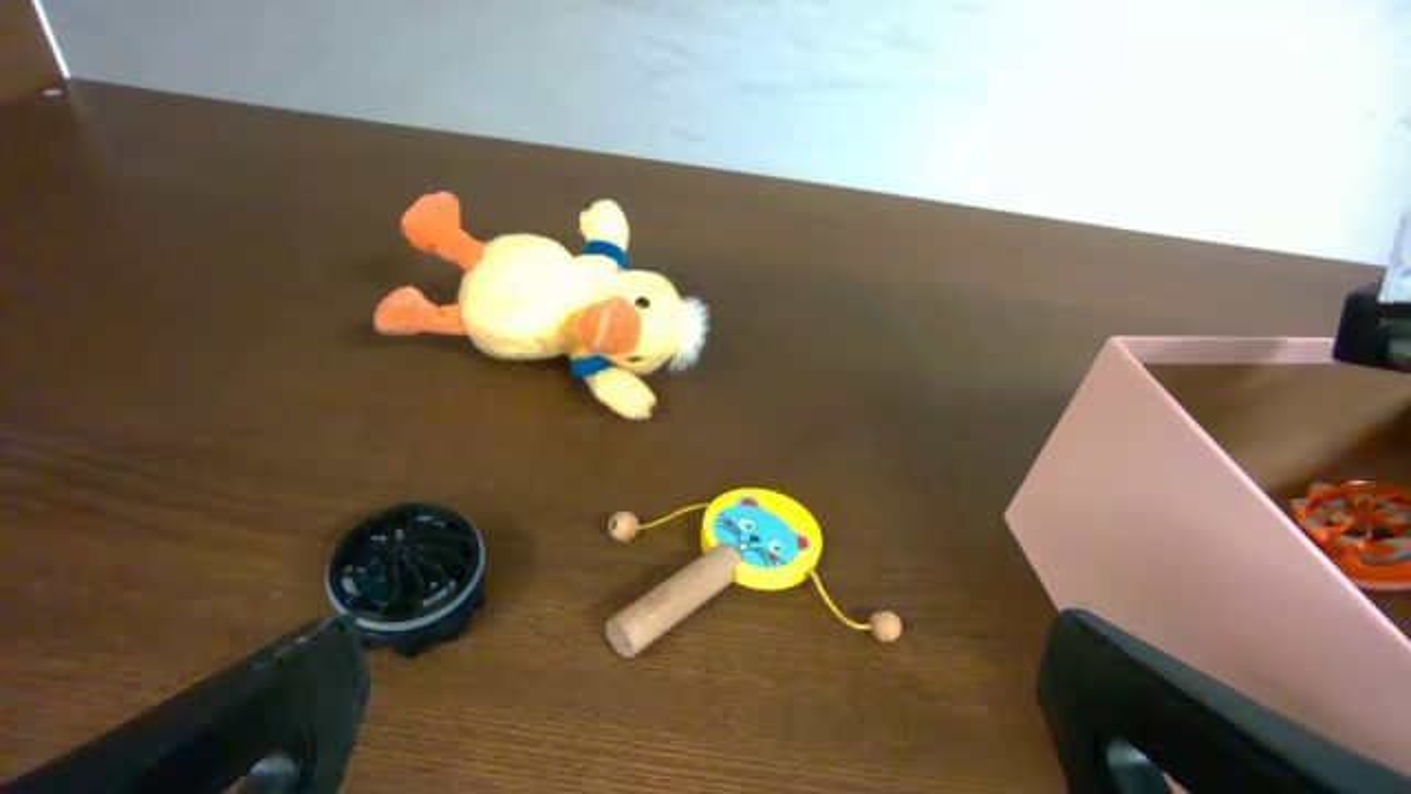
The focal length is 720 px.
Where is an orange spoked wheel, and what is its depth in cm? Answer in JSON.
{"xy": [1354, 514], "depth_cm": 32.5}
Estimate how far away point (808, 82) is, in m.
0.552
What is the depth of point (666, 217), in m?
0.516
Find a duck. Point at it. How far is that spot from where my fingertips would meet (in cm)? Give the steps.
Where the fingertips would meet: at (700, 651), depth: about 9.5 cm
Duck: at (552, 301), depth: about 33.7 cm
Forward = object depth - fingertip depth = 33.7 - 9.5 = 24.2 cm
Right of the fingertips: about -7.2 cm
Down from the fingertips: about -7.9 cm
Distance = sqrt(forward^2 + right^2 + down^2) = sqrt(24.2^2 + (-7.2)^2 + (-7.9)^2) = 26.5 cm
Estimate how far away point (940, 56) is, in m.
0.534
